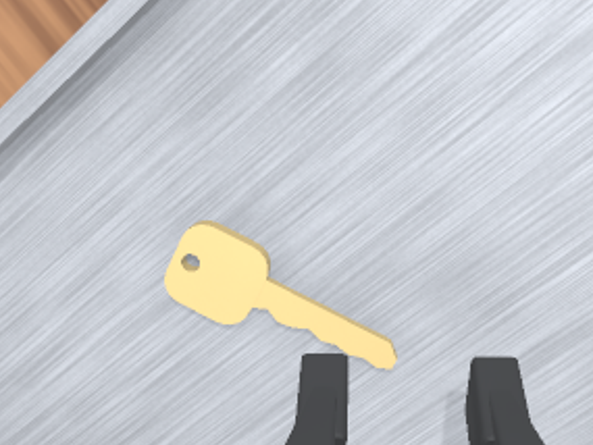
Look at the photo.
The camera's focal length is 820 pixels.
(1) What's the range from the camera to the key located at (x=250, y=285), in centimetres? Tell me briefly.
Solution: Around 17.3 centimetres.
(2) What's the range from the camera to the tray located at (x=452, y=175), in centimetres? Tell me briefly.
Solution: Around 16.0 centimetres.
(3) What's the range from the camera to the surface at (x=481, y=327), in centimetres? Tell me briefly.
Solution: Around 17.0 centimetres.
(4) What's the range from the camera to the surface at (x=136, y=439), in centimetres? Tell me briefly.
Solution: Around 19.5 centimetres.
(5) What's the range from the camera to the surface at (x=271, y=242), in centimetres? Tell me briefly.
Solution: Around 17.2 centimetres.
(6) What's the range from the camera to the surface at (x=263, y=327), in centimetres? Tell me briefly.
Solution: Around 17.9 centimetres.
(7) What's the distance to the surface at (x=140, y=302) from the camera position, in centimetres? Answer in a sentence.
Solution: The depth is 18.3 centimetres.
